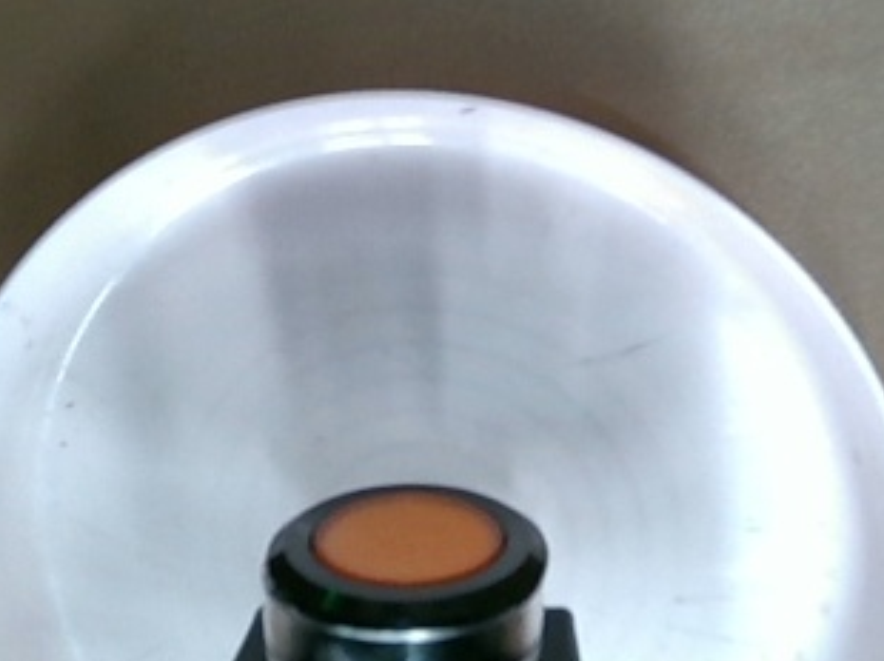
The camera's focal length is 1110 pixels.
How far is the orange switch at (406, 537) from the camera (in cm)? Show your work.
Physical size ≈ 2.4 cm
Opposite edges: (315, 537), (503, 537)
Size in the image = 503 − 315 = 188 px
Distance = focal length × physical size / size in the image = 1110 × 2.4 / 188 = 14.2 cm
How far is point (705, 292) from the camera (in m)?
0.200
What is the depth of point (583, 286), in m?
0.204
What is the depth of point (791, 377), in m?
0.202
